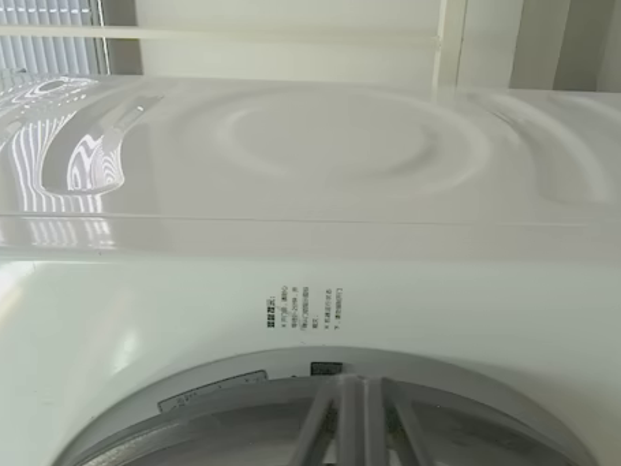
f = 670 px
**Question:** distance camera point x=40, y=361
(Unit: mm) Tell me briefly.
**Answer:** Estimated at 411 millimeters.

**Question:** Figure out whether point x=120, y=159 or point x=280, y=257 is nearer the camera. Tell me briefly.
**Answer:** Point x=280, y=257 sits closer.

**Question:** Please estimate how far point x=120, y=159 lies from point x=459, y=125. (Unit: mm) Tell me briefly.
**Answer:** 284 millimeters or so.

**Question:** Can you tell how far point x=0, y=30 is from the camera, in mm? Tell me briefly.
**Answer:** That's 1062 millimeters.

